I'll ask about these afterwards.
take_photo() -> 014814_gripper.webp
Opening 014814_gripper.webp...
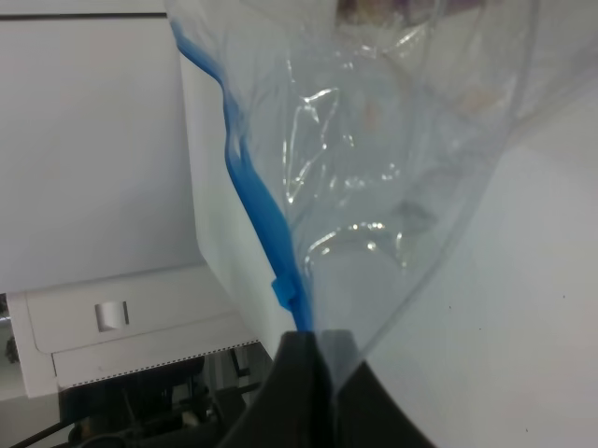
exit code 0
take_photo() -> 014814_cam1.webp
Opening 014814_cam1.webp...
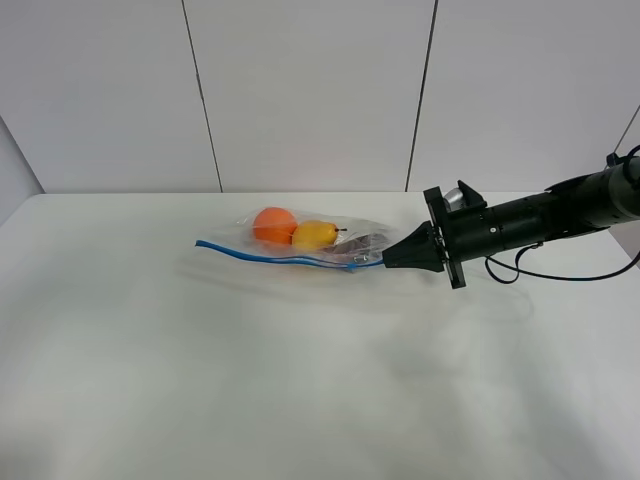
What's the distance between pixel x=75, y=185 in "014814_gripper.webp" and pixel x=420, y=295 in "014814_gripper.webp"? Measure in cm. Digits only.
64.7
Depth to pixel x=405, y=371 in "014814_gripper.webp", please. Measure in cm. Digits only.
33.9
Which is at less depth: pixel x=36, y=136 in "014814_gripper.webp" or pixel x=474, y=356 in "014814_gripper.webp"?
pixel x=474, y=356 in "014814_gripper.webp"
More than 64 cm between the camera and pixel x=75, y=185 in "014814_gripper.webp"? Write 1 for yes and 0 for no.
1
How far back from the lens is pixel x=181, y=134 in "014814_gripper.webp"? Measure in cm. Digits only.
83.0
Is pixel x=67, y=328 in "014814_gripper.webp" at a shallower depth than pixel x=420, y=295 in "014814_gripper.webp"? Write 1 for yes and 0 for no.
0
